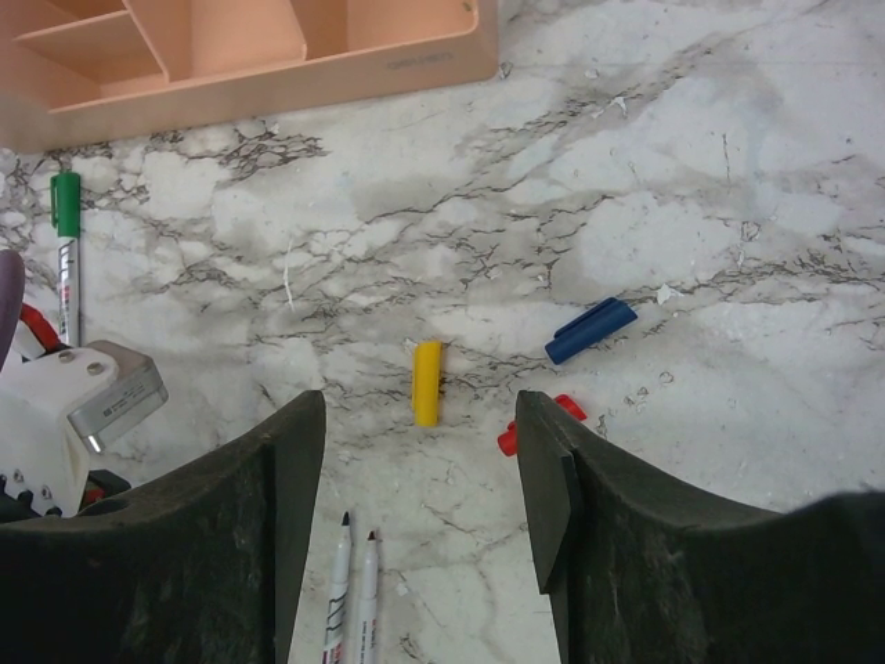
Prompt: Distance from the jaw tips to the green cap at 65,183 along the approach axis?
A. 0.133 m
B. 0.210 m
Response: B. 0.210 m

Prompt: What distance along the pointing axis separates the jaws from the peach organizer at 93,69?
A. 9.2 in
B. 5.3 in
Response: A. 9.2 in

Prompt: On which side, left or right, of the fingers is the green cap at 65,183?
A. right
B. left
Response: B. left

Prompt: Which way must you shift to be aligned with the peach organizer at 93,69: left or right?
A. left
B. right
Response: A. left

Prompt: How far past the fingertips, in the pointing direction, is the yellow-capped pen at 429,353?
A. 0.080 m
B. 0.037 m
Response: A. 0.080 m

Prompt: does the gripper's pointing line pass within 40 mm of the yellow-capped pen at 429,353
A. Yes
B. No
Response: B. No

